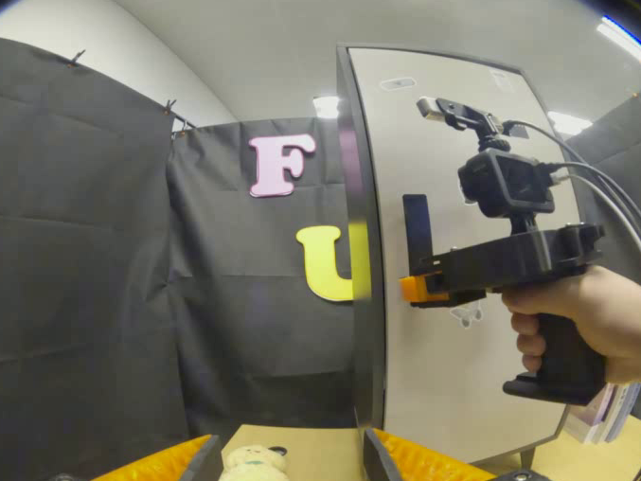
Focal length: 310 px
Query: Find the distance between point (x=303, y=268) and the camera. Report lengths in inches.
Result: 43.8 in
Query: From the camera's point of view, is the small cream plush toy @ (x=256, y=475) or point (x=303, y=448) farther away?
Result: point (x=303, y=448)
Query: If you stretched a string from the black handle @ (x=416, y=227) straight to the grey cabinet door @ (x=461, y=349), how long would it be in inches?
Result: 8.3 in
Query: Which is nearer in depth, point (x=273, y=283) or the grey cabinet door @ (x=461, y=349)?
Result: the grey cabinet door @ (x=461, y=349)
